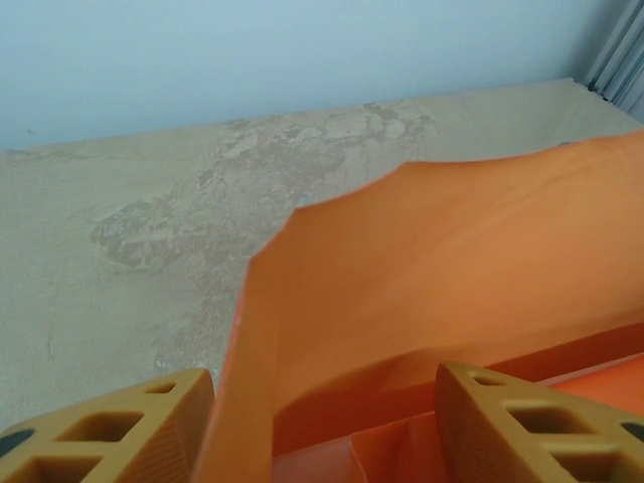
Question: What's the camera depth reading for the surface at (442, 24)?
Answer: 51.8 centimeters

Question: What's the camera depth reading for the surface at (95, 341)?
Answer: 25.8 centimeters

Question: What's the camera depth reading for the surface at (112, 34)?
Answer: 39.4 centimeters

